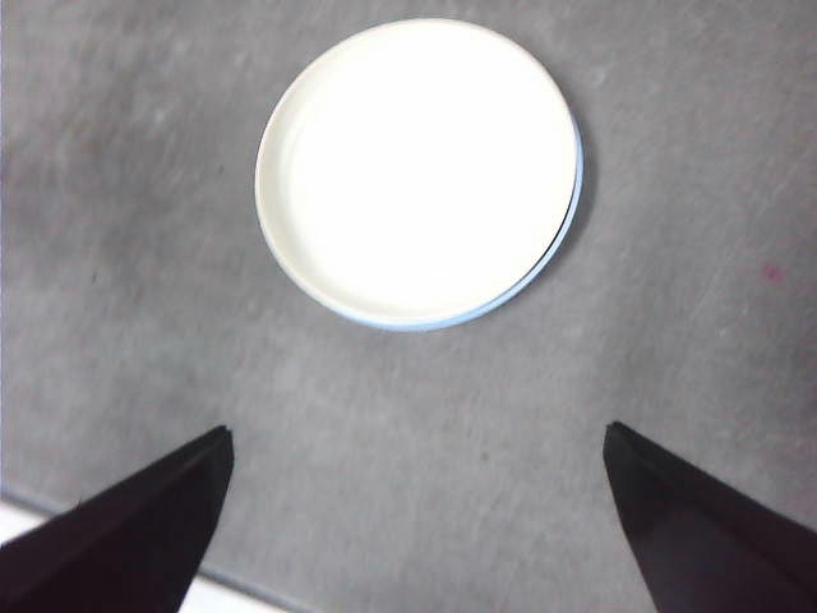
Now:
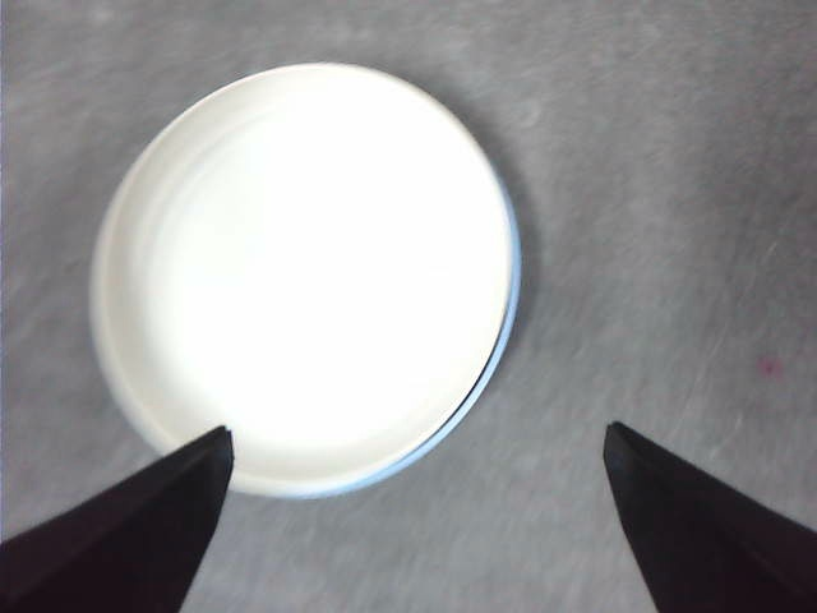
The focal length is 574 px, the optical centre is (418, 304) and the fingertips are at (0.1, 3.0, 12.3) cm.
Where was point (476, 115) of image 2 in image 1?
[556, 75]
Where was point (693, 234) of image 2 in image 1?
[719, 172]
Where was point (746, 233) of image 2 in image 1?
[761, 174]
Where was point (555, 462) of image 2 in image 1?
[596, 333]
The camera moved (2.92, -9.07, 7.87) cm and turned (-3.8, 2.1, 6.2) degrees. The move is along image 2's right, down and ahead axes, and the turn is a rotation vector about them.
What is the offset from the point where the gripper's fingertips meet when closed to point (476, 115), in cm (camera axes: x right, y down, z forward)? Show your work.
Same point in image 1: (556, 75)
Lens distortion: small
With the camera's turn undone = (556, 75) rotated by (3.8, -2.1, -6.2) degrees = (510, 19)
Parallax in y = 19 - 115 = -96 px
Pixels from centre = 19 - 304 = -285 px
Depth = (focal length * move down - pixels from centre * move ahead) / parallax = (574 * (-9.07) - (-285) * 7.87) / (-96) = (-5206.18 - (-2242.95)) / (-96) = -2963.23 / (-96) = 30.9 cm
Right of the camera = (x - centre x) * depth / focal length = (476 - 418) * 30.9 / 574 = 3.1 cm
Down from the camera = (y - centre y) * depth / focal length = (115 - 304) * 30.9 / 574 = -10.2 cm
From the fingertips = (right, down, depth) - fingertips = (3.1, -10.2, 30.9) - (0.1, 3.0, 12.3) = (3.0, -13.2, 18.6) cm
Between the fingers? no
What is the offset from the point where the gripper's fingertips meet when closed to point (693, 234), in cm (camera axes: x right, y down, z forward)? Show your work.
Same point in image 1: (719, 172)
Lens distortion: small
With the camera's turn undone = (719, 172) rotated by (3.8, -2.1, -6.2) degrees = (680, 103)
Parallax in y = 103 - 234 = -131 px
Pixels from centre = 103 - 304 = -201 px
Depth = (focal length * move down - pixels from centre * move ahead) / parallax = (574 * (-9.07) - (-201) * 7.87) / (-131) = (-5206.18 - (-1581.87)) / (-131) = -3624.31 / (-131) = 27.7 cm
Right of the camera = (x - centre x) * depth / focal length = (693 - 418) * 27.7 / 574 = 13.3 cm
Down from the camera = (y - centre y) * depth / focal length = (234 - 304) * 27.7 / 574 = -3.4 cm
From the fingertips = (right, down, depth) - fingertips = (13.3, -3.4, 27.7) - (0.1, 3.0, 12.3) = (13.2, -6.4, 15.4) cm
Between the fingers? no
